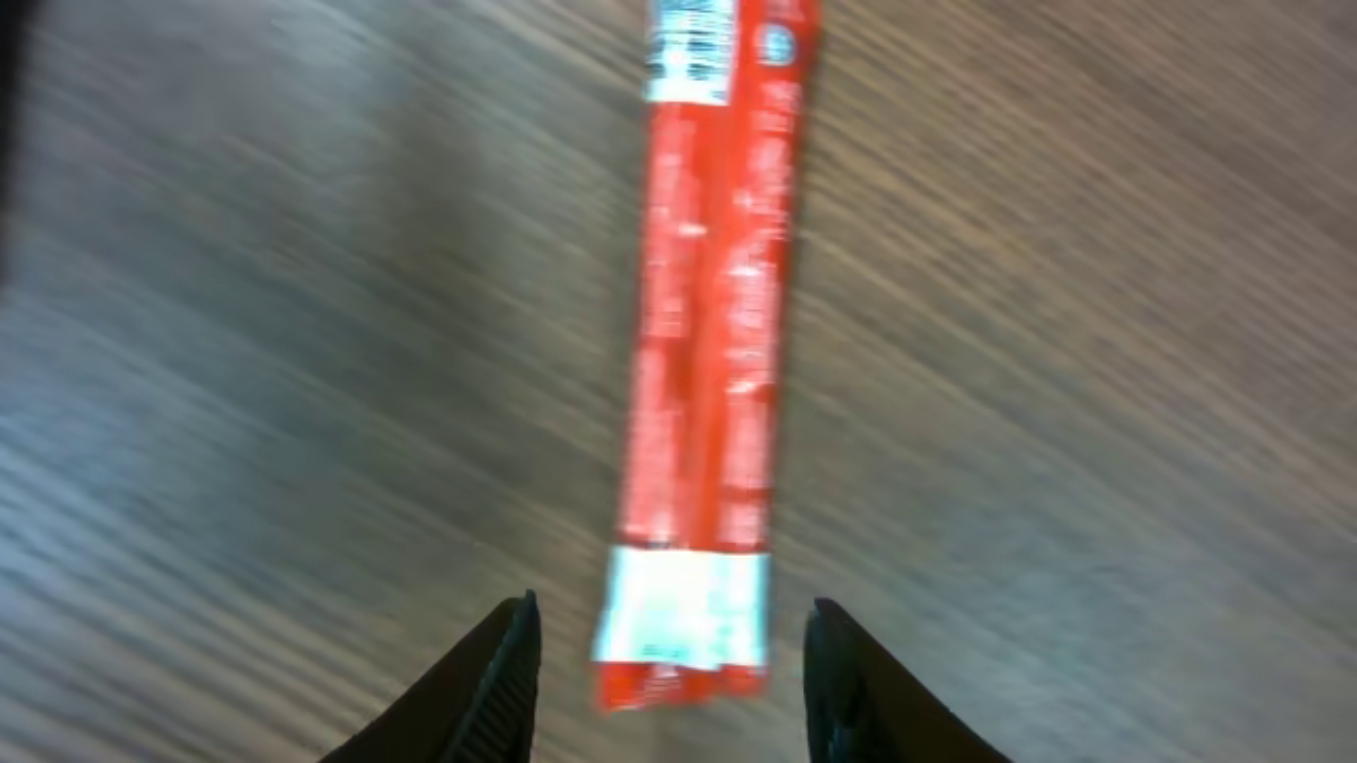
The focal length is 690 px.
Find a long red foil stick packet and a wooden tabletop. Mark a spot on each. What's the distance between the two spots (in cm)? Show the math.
Long red foil stick packet: at (700, 363), depth ≈ 13.6 cm
Wooden tabletop: at (1103, 424), depth ≈ 14.5 cm
Offset across the image ≈ 8.7 cm
Depth offset = 14.5 - 13.6 = 0.9 cm
Distance = √(offset across the image² + depth offset²) = √(8.7² + 0.9²) = 8.7 cm
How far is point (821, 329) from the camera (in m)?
0.141
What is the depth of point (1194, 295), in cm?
14.4
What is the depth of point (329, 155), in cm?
13.4
